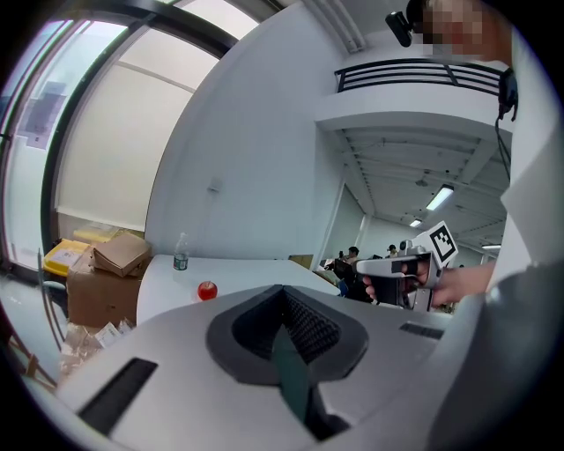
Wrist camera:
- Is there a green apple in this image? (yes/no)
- no
